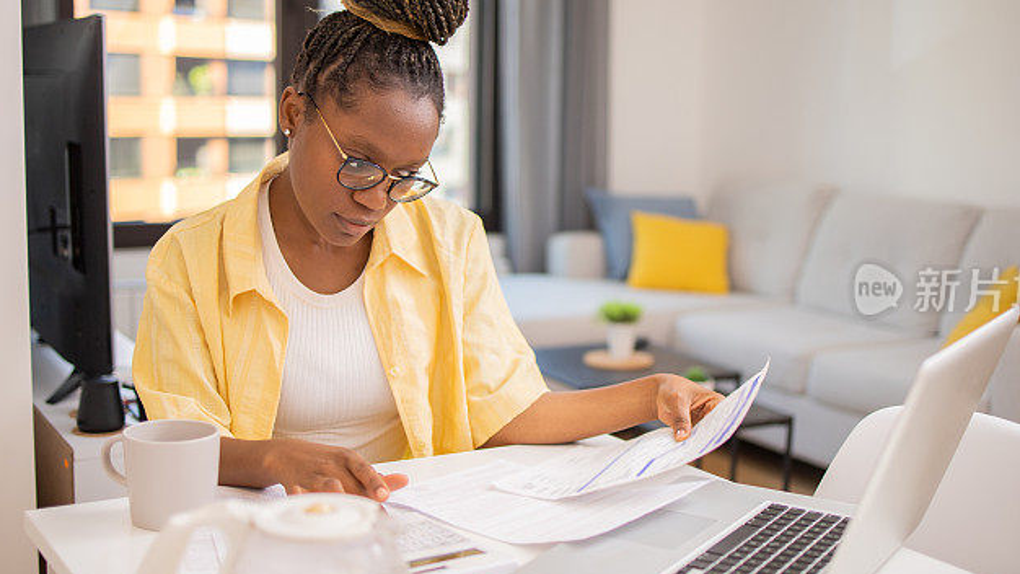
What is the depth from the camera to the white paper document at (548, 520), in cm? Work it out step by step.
Edges: (392, 504), (705, 480)
True size parallel to the image plane ≈ 30.9 cm
Apparent size = sqrt((705 - 392)^2 + (504 - 480)^2) = 314 px
Focal length ≈ 1150 px
Depth = focal length * true size / apparent size = 1150 * 30.9 / 314 = 113.2 cm
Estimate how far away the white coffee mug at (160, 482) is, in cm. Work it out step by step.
Edges: (101, 464), (219, 464)
True size parallel to the image plane ≈ 10.5 cm
Apparent size = 219 - 101 = 118 px
Depth = focal length * true size / apparent size = 1150 * 10.5 / 118 = 102.3 cm
